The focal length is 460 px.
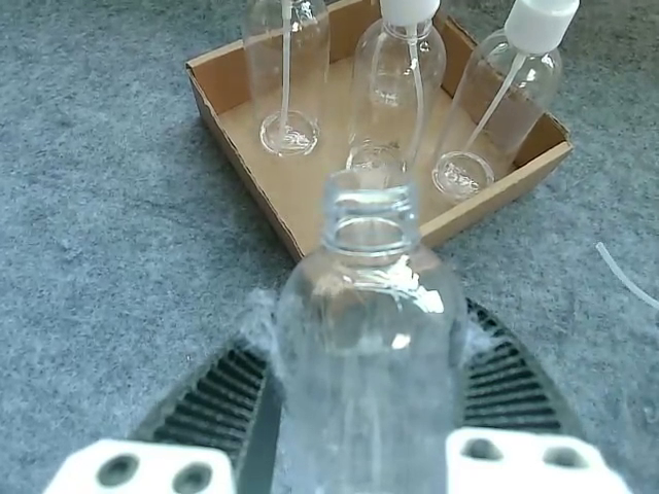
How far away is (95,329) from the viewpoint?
232mm

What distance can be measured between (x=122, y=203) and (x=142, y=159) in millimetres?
32

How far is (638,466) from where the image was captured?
0.705 feet

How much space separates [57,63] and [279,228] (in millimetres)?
206

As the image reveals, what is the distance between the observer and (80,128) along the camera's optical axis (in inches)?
11.31

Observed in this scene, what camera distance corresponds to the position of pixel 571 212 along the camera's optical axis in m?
0.275

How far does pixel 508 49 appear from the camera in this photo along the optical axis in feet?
0.630

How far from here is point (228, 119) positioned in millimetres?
293

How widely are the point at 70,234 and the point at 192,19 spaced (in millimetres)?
181

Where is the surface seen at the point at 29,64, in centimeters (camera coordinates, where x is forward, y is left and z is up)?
(30.9, 20.0, 12.1)

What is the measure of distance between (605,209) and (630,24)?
0.176 metres

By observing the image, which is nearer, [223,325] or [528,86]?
[528,86]

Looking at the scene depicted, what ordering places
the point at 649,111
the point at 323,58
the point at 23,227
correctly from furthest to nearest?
1. the point at 649,111
2. the point at 23,227
3. the point at 323,58

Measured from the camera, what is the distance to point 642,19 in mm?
354

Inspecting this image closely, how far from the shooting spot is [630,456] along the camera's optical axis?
217mm

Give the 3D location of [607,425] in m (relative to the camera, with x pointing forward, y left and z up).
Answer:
(0.223, -0.133, -0.086)

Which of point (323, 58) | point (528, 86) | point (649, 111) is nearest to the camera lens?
point (528, 86)

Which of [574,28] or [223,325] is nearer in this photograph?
[223,325]

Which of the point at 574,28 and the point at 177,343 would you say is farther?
the point at 574,28

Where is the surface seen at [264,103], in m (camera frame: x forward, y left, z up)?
(0.247, 0.035, 0.076)

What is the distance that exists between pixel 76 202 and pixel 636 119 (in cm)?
35.5

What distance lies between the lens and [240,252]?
0.254 m

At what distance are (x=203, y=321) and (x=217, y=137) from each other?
0.106m
